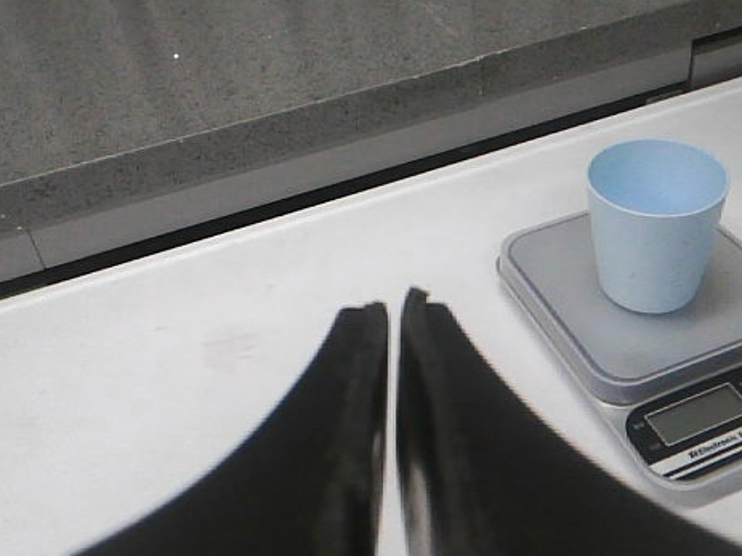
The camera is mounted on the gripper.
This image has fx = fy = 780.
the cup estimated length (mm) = 101
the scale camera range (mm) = 422
